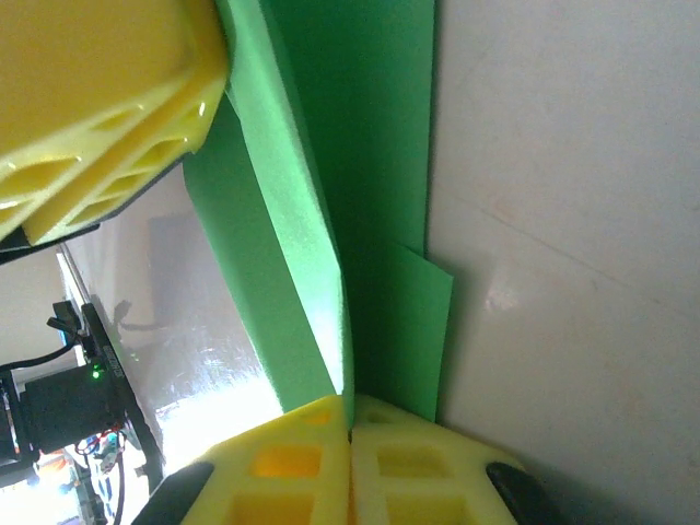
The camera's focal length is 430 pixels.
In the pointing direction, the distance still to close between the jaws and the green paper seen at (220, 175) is 4.2 centimeters.
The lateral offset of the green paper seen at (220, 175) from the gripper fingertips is 3.5 centimeters left.
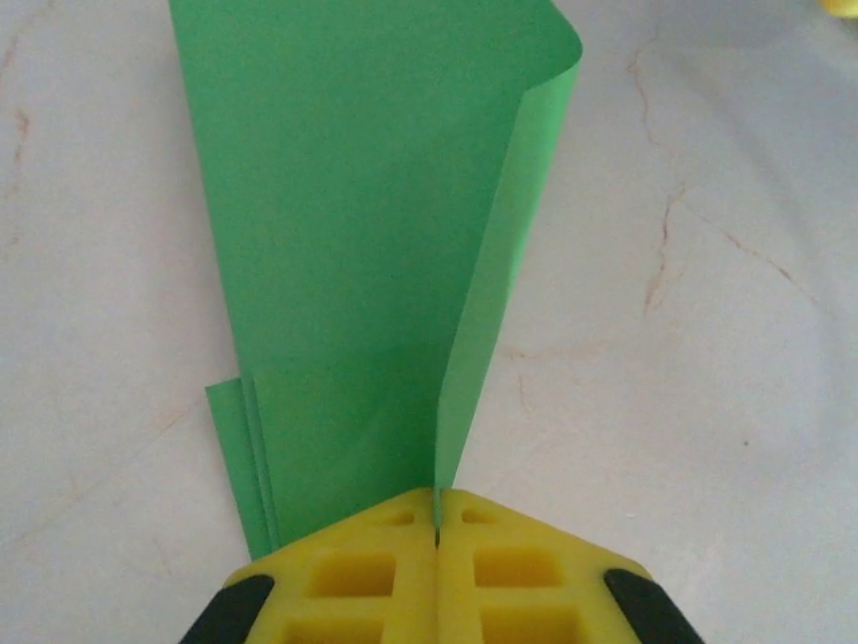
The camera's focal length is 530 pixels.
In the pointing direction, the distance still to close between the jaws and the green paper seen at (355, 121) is 7.3 centimeters.
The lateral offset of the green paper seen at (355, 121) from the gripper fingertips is 2.1 centimeters left.
